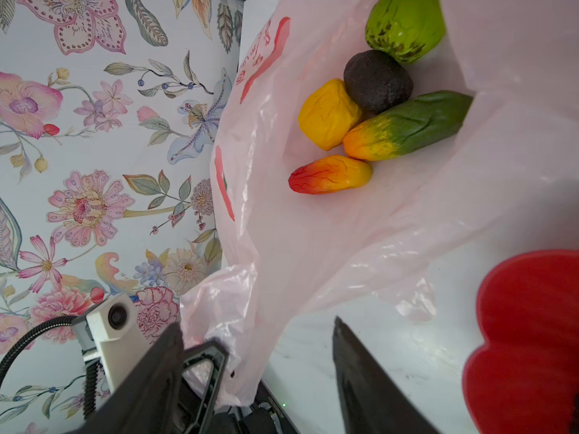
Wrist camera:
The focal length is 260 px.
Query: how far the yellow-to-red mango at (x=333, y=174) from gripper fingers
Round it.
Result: 26 centimeters
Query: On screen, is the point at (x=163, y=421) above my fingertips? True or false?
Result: false
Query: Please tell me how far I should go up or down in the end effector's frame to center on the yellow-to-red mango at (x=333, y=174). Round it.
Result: down by 4 centimeters
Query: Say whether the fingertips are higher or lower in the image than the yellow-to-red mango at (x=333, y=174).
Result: lower
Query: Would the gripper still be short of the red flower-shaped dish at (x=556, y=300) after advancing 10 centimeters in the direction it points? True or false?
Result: false
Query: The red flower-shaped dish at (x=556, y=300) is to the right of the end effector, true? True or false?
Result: true
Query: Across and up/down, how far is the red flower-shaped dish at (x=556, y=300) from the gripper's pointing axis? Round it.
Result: right by 22 centimeters and down by 6 centimeters
